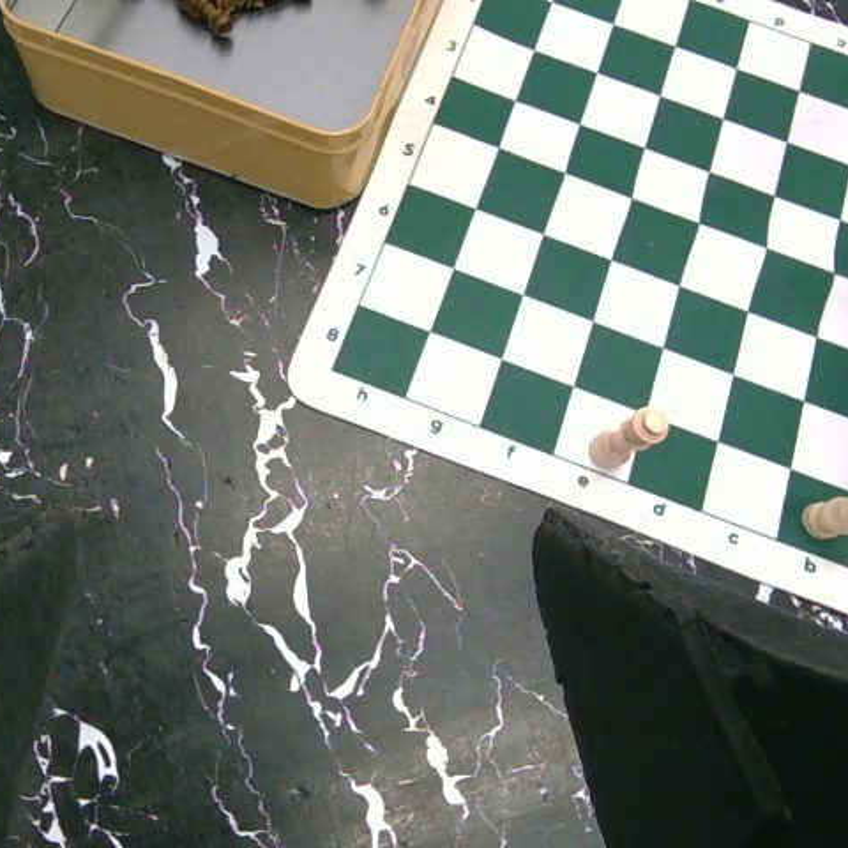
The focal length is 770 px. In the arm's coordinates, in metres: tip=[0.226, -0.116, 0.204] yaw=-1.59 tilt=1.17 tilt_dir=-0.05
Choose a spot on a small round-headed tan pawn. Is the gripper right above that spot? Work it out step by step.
Small round-headed tan pawn: pixel (643, 431)
Spot straight below the gripper: (273, 600)
Gap right in the image ≈ 0.152 m
Gap up in the image ≈ 0.066 m
Image right, in the arm's axes = (cos(yaw), sin(yaw)) = (cos(-1.59), sin(-1.59)) = (-0.019, -1.000)
Image up, in the arm's axes = (-sin(yaw), cos(yaw)) = (1.000, -0.019)
Move = gap right × image right + gap up × image up = 0.152 × (-0.019, -1.000) + 0.066 × (1.000, -0.019) = (0.063, -0.153) m
New position = tip + move = (0.226, -0.116) + (0.063, -0.153) = (0.289, -0.269) m
Distance to move = √(0.063² + (-0.153)²) = 0.165 m
Lined up (within 0.02 m)? 0.165 ≥ 0.02, so no
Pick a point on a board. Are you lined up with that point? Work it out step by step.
Board: pixel (684, 221)
Spot straight below the gripper: (273, 600)
Gap right in the image ≈ 0.210 m
Gap up in the image ≈ 0.193 m
Image right, in the arm's axes = (cos(yaw), sin(yaw)) = (cos(-1.59), sin(-1.59)) = (-0.019, -1.000)
Image up, in the arm's axes = (-sin(yaw), cos(yaw)) = (1.000, -0.019)
Move = gap right × image right + gap up × image up = 0.210 × (-0.019, -1.000) + 0.193 × (1.000, -0.019) = (0.189, -0.214) m
New position = tip + move = (0.226, -0.116) + (0.189, -0.214) = (0.415, -0.330) m
Distance to move = √(0.189² + (-0.214)²) = 0.286 m
Lined up (within 0.02 m)? 0.286 ≥ 0.02, so no
